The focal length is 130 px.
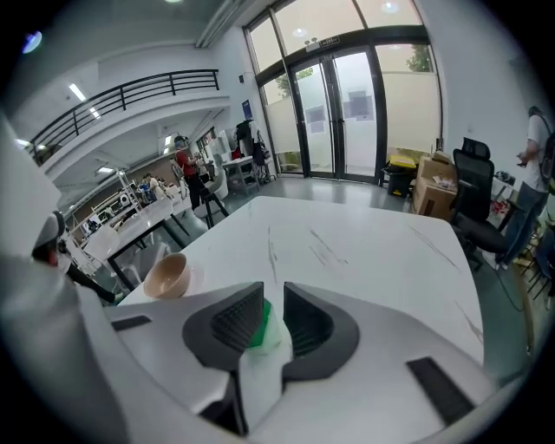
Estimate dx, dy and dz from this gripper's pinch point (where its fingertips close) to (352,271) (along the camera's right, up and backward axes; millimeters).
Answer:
(143, -42, -98)

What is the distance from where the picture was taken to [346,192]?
81.45 inches

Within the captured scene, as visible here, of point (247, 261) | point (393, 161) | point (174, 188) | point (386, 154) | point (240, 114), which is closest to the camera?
point (247, 261)

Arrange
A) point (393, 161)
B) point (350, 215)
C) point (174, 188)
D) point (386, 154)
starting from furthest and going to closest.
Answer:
point (174, 188) → point (386, 154) → point (393, 161) → point (350, 215)

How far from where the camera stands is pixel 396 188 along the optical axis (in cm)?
162.5

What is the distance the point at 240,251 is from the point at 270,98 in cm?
367.2

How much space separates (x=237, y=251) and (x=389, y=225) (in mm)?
390

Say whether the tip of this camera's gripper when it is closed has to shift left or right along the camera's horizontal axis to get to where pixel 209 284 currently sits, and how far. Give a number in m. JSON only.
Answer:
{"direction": "left", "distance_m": 0.133}

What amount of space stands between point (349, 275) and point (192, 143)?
23.579ft

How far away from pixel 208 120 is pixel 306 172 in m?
4.28

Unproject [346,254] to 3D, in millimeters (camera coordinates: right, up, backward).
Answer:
(141, -72, -238)

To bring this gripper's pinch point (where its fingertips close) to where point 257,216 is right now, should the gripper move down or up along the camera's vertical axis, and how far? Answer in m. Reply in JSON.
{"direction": "up", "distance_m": 0.060}

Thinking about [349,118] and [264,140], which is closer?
[349,118]

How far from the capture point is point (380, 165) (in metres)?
1.84

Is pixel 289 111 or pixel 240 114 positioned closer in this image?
pixel 289 111

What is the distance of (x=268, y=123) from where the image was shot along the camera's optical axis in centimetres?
294.3

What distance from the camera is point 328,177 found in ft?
8.87

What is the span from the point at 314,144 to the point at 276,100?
1433mm

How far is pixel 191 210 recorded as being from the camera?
298.9 centimetres

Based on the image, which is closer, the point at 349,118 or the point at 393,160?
the point at 393,160

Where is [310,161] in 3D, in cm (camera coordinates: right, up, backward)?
(80.4, 129.7, -281.3)

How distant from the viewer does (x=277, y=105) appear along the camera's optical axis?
250.9cm

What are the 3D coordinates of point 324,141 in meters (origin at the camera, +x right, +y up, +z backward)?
(0.991, 1.550, -2.345)

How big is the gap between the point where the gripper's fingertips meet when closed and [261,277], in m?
0.15

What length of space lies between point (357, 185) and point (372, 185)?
11.29 inches

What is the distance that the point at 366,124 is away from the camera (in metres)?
1.67

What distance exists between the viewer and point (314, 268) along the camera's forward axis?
9.08 inches
